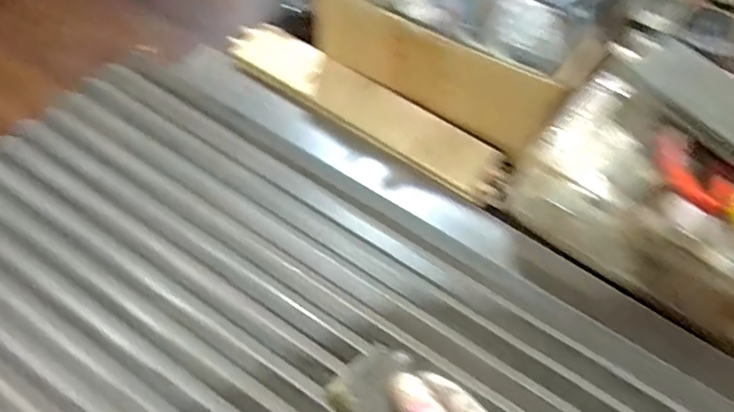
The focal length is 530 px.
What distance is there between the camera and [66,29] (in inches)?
24.99

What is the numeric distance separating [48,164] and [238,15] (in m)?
0.27

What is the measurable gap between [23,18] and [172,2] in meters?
0.17

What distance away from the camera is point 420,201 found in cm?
48.6

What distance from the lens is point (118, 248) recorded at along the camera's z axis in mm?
437

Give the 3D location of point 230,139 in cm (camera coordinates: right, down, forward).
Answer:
(-12.6, -6.2, 49.0)

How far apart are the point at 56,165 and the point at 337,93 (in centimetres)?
26.2

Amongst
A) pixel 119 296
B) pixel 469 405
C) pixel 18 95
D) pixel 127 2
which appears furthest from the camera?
pixel 127 2

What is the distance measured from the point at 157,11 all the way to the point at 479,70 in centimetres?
43.1

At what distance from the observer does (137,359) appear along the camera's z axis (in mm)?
396

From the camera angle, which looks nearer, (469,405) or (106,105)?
(469,405)

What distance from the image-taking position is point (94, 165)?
464mm

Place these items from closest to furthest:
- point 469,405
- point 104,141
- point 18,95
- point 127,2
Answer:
1. point 469,405
2. point 104,141
3. point 18,95
4. point 127,2

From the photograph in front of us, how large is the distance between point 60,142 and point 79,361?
193 millimetres

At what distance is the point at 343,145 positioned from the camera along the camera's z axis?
1.679ft

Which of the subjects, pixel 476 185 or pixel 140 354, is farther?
pixel 476 185

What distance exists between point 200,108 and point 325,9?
0.503 ft

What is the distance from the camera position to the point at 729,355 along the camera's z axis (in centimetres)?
44.2

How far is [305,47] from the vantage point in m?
0.56

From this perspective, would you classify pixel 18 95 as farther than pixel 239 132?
Yes

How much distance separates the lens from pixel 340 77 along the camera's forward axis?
545mm

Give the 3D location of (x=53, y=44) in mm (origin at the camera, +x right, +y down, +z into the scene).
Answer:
(-368, -190, 627)

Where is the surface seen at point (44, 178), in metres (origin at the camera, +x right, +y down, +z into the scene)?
(-0.275, -0.024, 0.455)
